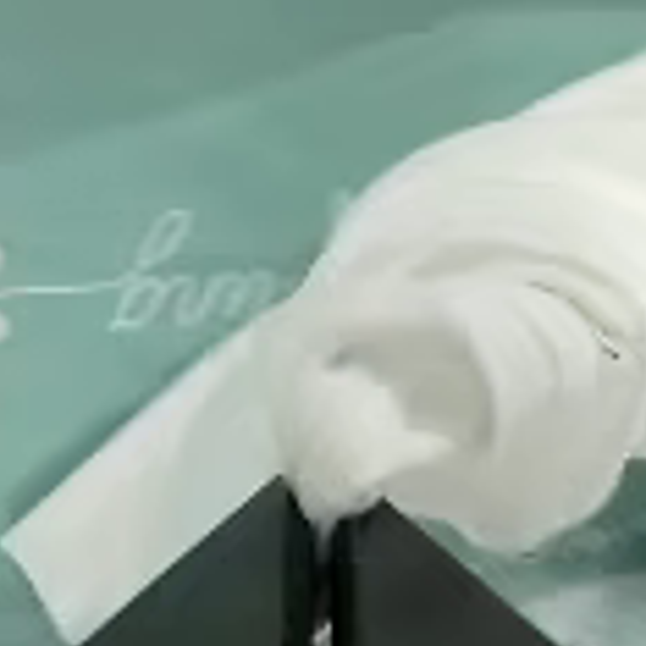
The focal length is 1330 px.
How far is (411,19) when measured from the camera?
0.46 m

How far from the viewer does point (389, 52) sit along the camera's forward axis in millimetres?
459

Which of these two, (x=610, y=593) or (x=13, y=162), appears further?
(x=610, y=593)

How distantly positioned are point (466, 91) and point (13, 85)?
17.4cm

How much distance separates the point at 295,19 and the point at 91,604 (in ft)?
0.65

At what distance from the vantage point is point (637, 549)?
21.42 inches

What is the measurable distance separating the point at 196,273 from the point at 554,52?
0.18 meters

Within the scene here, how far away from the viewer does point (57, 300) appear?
1.272 feet

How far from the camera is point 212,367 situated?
1.374ft

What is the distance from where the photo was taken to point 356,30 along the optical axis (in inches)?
17.73

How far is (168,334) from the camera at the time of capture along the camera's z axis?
0.41 m

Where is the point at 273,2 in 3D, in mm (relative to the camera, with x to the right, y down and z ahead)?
(-16, -104, 430)

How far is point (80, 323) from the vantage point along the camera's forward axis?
392 millimetres

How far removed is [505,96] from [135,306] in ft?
0.56

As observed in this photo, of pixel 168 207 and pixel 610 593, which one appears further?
pixel 610 593

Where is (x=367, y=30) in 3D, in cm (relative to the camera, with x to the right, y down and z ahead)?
(1.5, -10.0, 45.3)

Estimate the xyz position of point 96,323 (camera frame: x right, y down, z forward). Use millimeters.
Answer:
(-67, 0, 395)

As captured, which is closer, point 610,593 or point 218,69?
point 218,69

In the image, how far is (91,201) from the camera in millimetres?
394

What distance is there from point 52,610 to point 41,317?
0.281 ft

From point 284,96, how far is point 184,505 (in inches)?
5.35
